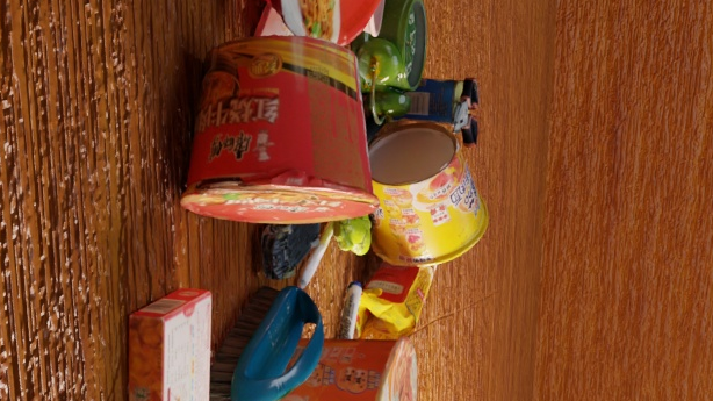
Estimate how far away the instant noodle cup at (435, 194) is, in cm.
118.2
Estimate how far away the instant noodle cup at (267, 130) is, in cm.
74.4
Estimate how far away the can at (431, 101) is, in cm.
127.6
